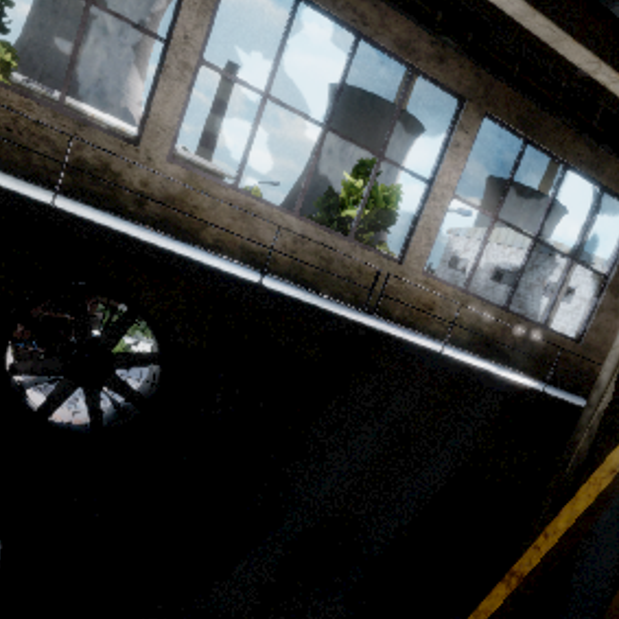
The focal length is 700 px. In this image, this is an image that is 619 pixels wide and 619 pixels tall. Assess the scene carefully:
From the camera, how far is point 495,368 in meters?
10.7

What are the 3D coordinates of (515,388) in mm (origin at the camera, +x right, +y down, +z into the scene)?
(2923, 1112, 9596)

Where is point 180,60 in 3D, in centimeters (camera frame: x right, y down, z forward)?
(-151, -299, 995)

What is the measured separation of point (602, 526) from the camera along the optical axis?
1390cm

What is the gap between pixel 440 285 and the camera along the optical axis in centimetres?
1164

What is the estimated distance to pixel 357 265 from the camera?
11.1 m

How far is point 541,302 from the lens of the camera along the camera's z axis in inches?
1741

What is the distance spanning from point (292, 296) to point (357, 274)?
3.08 metres

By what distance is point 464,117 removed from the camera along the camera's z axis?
36.9ft

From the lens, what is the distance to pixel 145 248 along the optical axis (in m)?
7.81

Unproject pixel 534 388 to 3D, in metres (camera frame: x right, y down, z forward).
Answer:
(3.21, 1.11, 9.57)

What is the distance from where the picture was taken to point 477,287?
5144 cm

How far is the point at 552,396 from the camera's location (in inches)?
382
